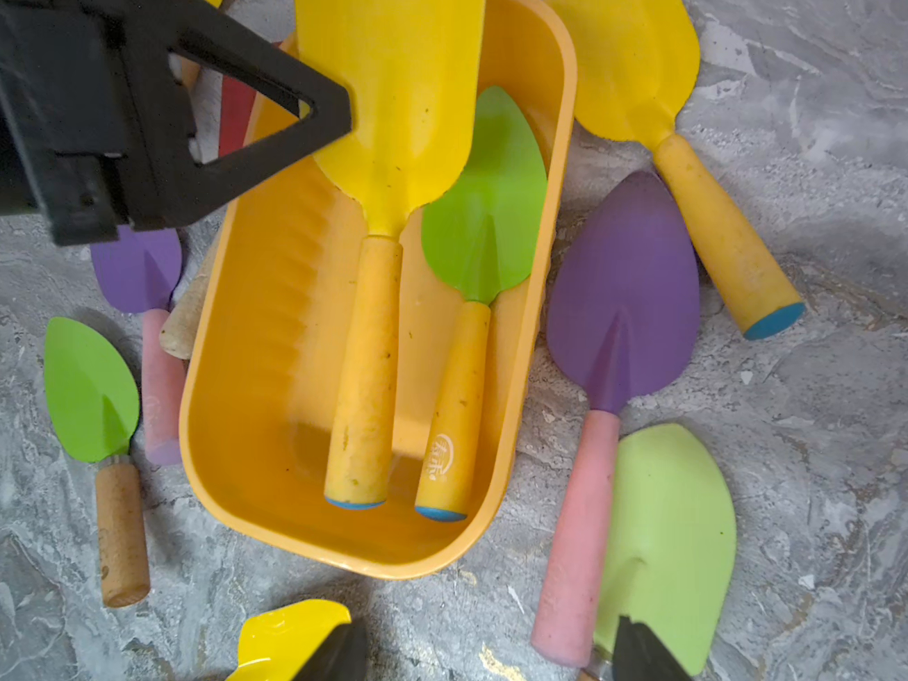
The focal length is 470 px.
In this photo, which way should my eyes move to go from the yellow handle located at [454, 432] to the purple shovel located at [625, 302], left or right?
Right
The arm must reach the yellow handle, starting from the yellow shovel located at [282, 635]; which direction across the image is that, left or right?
Right
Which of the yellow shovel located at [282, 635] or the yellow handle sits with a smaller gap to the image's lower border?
The yellow shovel
